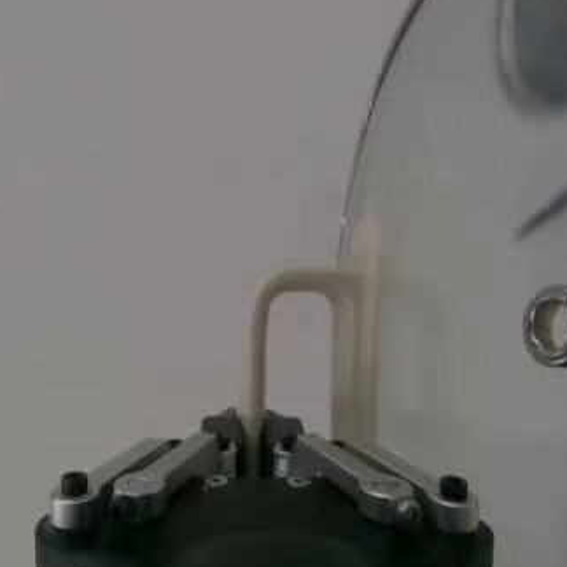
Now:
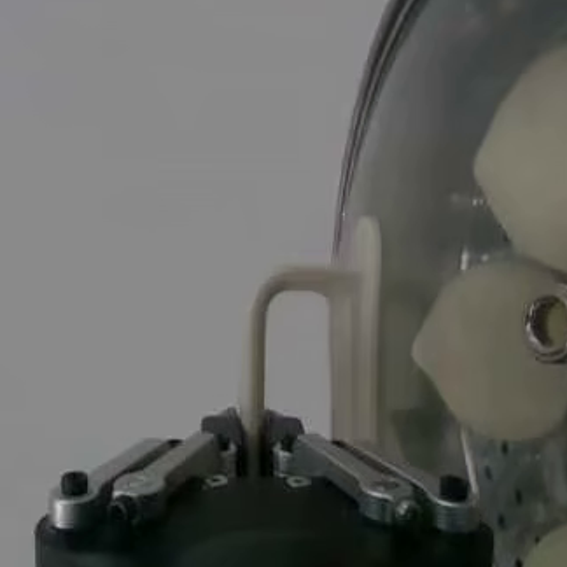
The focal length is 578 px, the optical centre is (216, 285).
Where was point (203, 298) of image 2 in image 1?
[351, 27]
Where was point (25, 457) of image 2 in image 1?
[184, 133]
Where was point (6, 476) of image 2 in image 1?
[167, 146]
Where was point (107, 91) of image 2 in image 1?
out of view
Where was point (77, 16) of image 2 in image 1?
out of view
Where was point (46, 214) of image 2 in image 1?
out of view
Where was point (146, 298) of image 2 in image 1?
[303, 20]
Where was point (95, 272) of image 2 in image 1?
out of view
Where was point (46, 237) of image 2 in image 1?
out of view
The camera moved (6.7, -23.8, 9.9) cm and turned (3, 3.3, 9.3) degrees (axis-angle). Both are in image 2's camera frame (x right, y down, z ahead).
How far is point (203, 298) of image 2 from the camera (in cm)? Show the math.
In image 1: (351, 27)
Lens distortion: small
Without the rotation = (351, 27) rotated by (-3, -3.3, -9.3) degrees = (274, 50)
Parallax in y = 50 - 298 = -248 px
Pixels from centre = 50 - 285 = -235 px
Depth = (focal length * move down - pixels from centre * move ahead) / parallax = (578 * (-23.8) - (-235) * 9.9) / (-248) = (-13756.4 - (-2326.5)) / (-248) = -11429.9 / (-248) = 46.1 cm
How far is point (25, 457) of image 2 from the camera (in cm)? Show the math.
In image 1: (184, 133)
Lens distortion: small
Without the rotation = (184, 133) rotated by (-3, -3.3, -9.3) degrees = (130, 174)
Parallax in y = 174 - 457 = -283 px
Pixels from centre = 174 - 285 = -111 px
Depth = (focal length * move down - pixels from centre * move ahead) / parallax = (578 * (-23.8) - (-111) * 9.9) / (-283) = (-13756.4 - (-1098.9)) / (-283) = -12657.5 / (-283) = 44.7 cm
